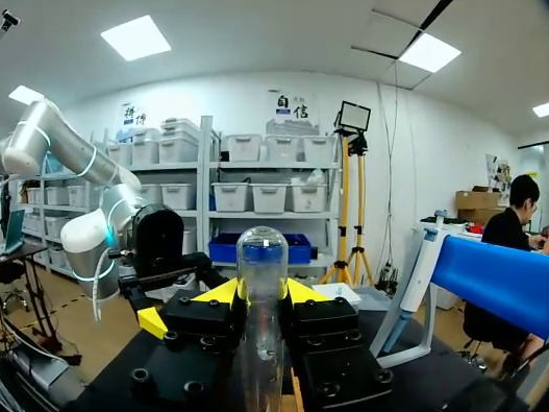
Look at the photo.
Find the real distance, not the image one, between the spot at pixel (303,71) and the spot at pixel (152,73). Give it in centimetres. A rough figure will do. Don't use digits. one hundred ninety centimetres
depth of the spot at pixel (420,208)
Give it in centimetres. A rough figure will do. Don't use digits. two hundred forty-one centimetres
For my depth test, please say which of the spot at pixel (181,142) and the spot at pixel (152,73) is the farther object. the spot at pixel (152,73)
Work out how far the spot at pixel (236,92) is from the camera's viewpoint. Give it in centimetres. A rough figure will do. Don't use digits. two hundred thirty centimetres
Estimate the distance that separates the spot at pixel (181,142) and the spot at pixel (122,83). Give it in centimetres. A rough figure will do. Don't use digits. one hundred seventy centimetres
